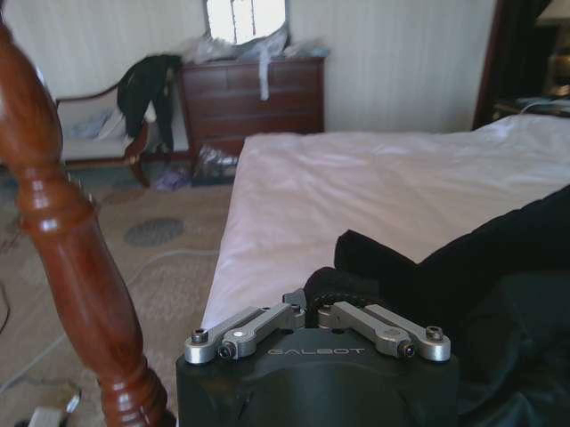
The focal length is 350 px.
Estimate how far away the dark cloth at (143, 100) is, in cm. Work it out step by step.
True size: about 40.0 cm
Endpoints: (117, 98), (171, 103)
Size in pixels = sqrt((171 - 117)^2 + (103 - 98)^2) = 54 px
Distance = focal length * true size / size in pixels = 350 * 40.0 / 54 = 259.3 cm
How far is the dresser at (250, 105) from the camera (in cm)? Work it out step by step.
True size: about 114.2 cm
Endpoints: (184, 117), (322, 94)
Size in pixels = sqrt((322 - 184)^2 + (117 - 94)^2) = 140 px
Distance = focal length * true size / size in pixels = 350 * 114.2 / 140 = 285.5 cm
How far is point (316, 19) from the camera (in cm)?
303.0
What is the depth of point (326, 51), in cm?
271.5
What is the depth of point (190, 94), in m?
2.798
